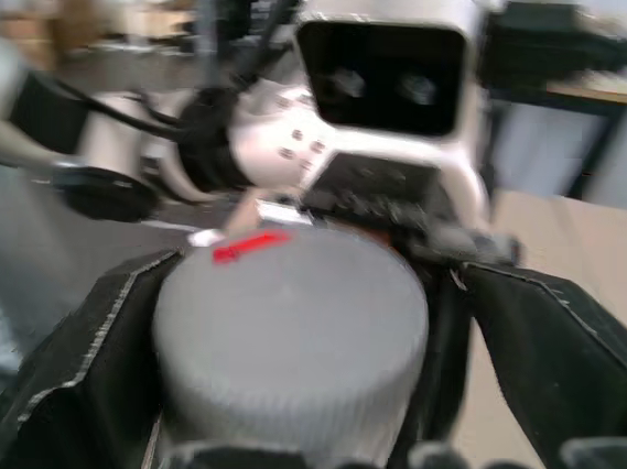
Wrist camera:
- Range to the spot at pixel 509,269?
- Around 8.6 cm.
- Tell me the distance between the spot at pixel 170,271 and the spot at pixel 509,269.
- Around 6.6 cm.
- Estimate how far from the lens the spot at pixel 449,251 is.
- Around 11.4 cm.
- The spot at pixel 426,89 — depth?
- Around 11.2 cm.
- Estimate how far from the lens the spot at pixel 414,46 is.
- Around 10.3 cm.
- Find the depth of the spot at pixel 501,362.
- Around 8.4 cm.
